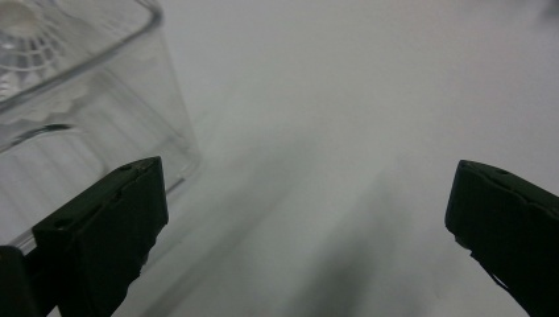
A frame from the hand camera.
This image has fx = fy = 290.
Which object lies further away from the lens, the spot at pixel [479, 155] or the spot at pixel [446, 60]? The spot at pixel [446, 60]
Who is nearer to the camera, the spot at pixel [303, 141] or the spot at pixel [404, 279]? The spot at pixel [404, 279]
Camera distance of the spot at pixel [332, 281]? 0.119 m
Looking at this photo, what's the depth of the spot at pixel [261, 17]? 0.202 m
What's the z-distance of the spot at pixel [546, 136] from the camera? 0.168 m
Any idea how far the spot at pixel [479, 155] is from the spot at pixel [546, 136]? 0.050 m
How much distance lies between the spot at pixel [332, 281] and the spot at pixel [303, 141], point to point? 0.069 m
